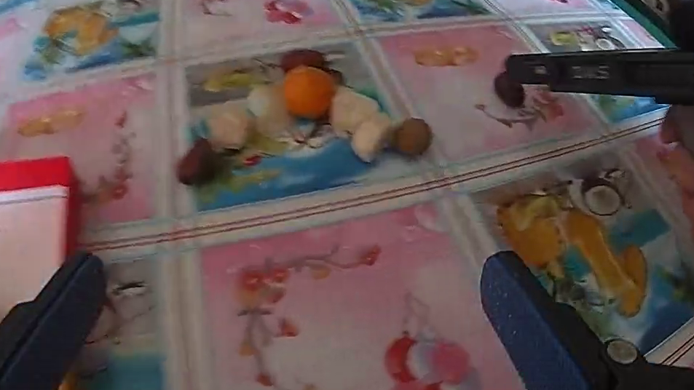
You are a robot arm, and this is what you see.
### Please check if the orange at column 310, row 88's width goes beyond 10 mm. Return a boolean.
true

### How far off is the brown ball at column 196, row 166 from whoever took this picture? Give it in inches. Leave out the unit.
9.2

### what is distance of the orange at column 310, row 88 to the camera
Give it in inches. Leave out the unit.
10.2

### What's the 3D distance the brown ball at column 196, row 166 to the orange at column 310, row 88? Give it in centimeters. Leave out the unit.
7.9

